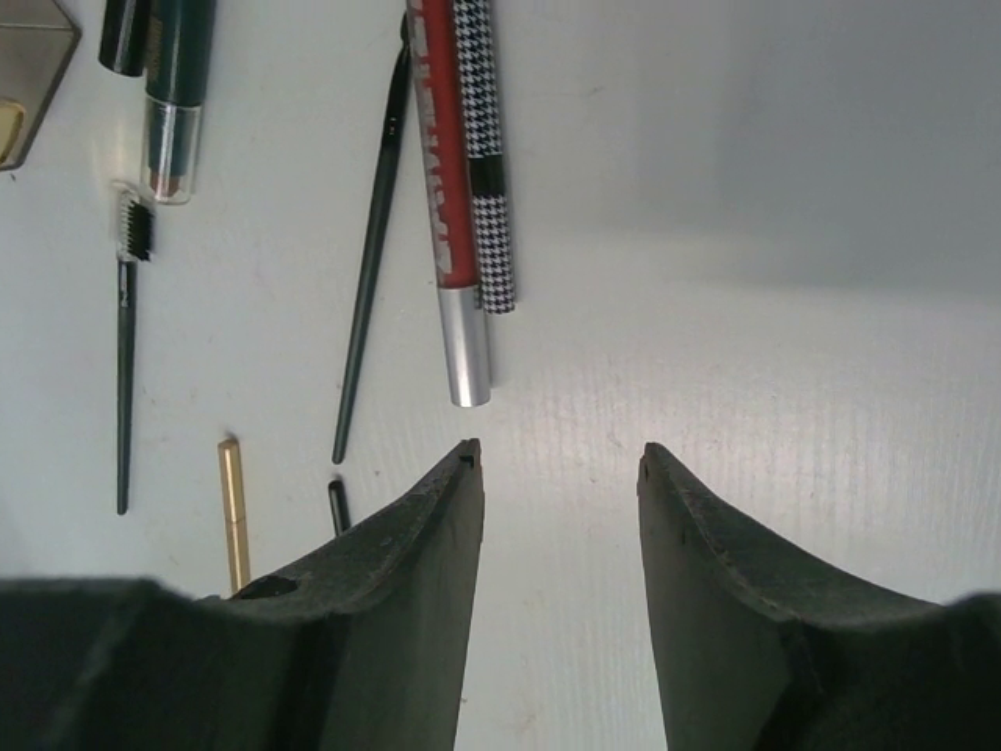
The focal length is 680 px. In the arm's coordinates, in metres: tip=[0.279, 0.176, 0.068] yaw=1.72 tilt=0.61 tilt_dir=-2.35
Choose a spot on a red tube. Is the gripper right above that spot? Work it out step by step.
Red tube: pixel (452, 265)
Going straight down, the gripper lands at: (639, 358)
Offset right in the picture ≈ -0.055 m
Offset up in the picture ≈ 0.025 m
Picture right, in the arm's axes = (cos(yaw), sin(yaw)) = (cos(1.72), sin(1.72)) = (-0.149, 0.989)
Picture up, in the arm's axes = (-sin(yaw), cos(yaw)) = (-0.989, -0.149)
Move = offset right × picture right + offset up × picture up = -0.055 × (-0.149, 0.989) + 0.025 × (-0.989, -0.149) = (-0.017, -0.058) m
Target = tip + move = (0.279, 0.176) + (-0.017, -0.058) = (0.262, 0.118) m
Length of the move = √((-0.017)² + (-0.058)²) = 0.060 m
Lined up (within 0.02 m)? 0.060 ≥ 0.02, so no
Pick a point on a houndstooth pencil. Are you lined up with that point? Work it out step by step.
Houndstooth pencil: pixel (476, 53)
Going straight down, the gripper lands at: (639, 358)
Offset right in the picture ≈ -0.047 m
Offset up in the picture ≈ 0.082 m
Picture right, in the arm's axes = (cos(yaw), sin(yaw)) = (cos(1.72), sin(1.72)) = (-0.149, 0.989)
Picture up, in the arm's axes = (-sin(yaw), cos(yaw)) = (-0.989, -0.149)
Move = offset right × picture right + offset up × picture up = -0.047 × (-0.149, 0.989) + 0.082 × (-0.989, -0.149) = (-0.074, -0.059) m
Target = tip + move = (0.279, 0.176) + (-0.074, -0.059) = (0.205, 0.117) m
Length of the move = √((-0.074)² + (-0.059)²) = 0.095 m
Lined up (within 0.02 m)? 0.095 ≥ 0.02, so no
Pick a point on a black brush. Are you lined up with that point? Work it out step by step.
Black brush: pixel (135, 226)
Going straight down, the gripper lands at: (639, 358)
Offset right in the picture ≈ -0.203 m
Offset up in the picture ≈ 0.024 m
Picture right, in the arm's axes = (cos(yaw), sin(yaw)) = (cos(1.72), sin(1.72)) = (-0.149, 0.989)
Picture up, in the arm's axes = (-sin(yaw), cos(yaw)) = (-0.989, -0.149)
Move = offset right × picture right + offset up × picture up = -0.203 × (-0.149, 0.989) + 0.024 × (-0.989, -0.149) = (0.007, -0.204) m
Target = tip + move = (0.279, 0.176) + (0.007, -0.204) = (0.286, -0.028) m
Length of the move = √(0.007² + (-0.204)²) = 0.204 m
Lined up (within 0.02 m)? 0.204 ≥ 0.02, so no
